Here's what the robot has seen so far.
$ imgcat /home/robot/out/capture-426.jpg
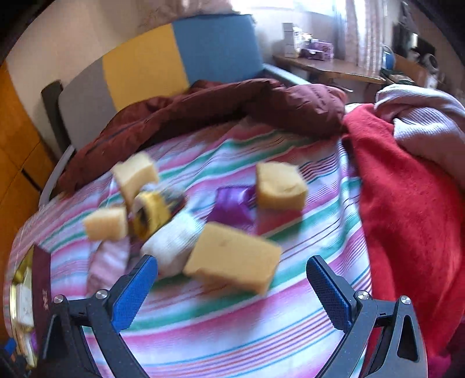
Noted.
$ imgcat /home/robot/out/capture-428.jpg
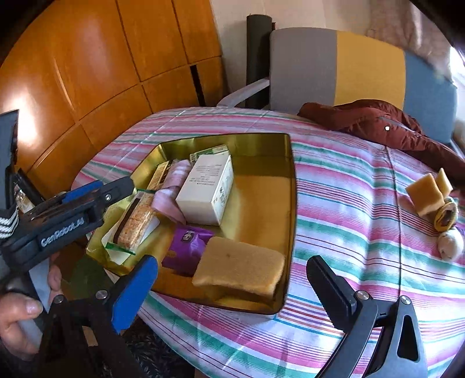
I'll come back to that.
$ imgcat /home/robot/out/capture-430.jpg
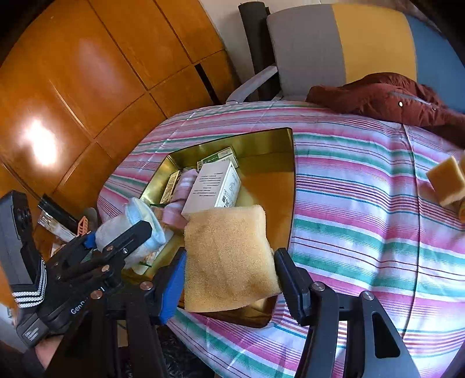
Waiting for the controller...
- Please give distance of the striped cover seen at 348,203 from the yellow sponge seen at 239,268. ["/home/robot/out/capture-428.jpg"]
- Estimated: 19.4 centimeters.
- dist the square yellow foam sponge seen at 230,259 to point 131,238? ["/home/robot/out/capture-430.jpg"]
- I get 9.3 centimeters.
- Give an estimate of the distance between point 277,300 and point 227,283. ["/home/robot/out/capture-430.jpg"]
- roughly 5.9 centimeters
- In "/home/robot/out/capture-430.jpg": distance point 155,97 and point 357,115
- Looks like 92.9 centimeters.
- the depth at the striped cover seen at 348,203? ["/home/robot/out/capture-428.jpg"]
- About 22.4 centimeters from the camera.
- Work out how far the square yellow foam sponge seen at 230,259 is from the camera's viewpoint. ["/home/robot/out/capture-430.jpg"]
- The depth is 9.6 centimeters.
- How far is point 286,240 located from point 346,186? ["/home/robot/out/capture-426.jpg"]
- 11.0 centimeters or so.
